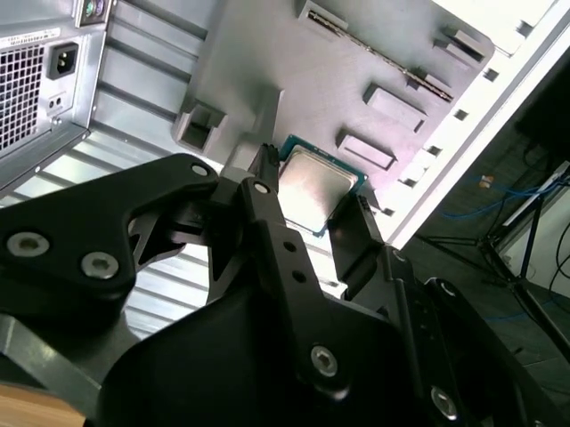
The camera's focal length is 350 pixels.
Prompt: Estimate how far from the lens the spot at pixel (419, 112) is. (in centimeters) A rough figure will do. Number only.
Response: 31

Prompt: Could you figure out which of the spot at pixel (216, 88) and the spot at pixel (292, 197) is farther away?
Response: spot at pixel (216, 88)

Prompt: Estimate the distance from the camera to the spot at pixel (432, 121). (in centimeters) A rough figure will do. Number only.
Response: 32

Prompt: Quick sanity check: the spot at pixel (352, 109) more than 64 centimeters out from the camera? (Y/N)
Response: N

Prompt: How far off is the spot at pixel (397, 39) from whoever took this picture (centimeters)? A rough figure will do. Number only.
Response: 29

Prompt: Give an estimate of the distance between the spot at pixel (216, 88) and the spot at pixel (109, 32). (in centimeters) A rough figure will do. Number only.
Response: 10

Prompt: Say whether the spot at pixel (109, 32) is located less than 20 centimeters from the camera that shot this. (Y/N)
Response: N

